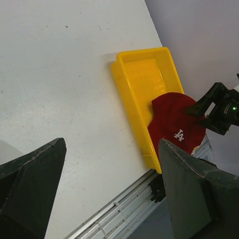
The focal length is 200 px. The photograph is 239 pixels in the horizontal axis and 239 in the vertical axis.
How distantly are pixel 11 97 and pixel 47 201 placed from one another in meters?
0.376

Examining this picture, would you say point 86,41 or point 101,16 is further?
point 101,16

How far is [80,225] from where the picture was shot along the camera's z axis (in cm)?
46.0

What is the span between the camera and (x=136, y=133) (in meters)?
0.600

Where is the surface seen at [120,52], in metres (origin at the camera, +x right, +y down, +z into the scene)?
(0.002, -0.189, 0.557)

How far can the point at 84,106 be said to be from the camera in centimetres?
52.5

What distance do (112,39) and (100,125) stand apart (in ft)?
0.944

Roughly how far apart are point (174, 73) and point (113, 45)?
23.8 cm

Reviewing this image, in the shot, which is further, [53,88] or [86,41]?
[86,41]

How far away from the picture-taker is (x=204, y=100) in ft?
1.666

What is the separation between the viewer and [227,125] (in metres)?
0.500

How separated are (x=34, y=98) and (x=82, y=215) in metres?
0.301

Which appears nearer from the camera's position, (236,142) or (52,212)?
(52,212)

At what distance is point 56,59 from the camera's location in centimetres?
50.1

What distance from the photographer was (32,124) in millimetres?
438

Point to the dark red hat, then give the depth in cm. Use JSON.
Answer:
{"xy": [174, 127], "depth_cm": 59.5}

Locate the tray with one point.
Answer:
(134, 80)

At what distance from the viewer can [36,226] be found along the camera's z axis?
9.9 centimetres

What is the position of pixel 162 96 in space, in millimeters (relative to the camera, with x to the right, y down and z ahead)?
(142, -74, 645)
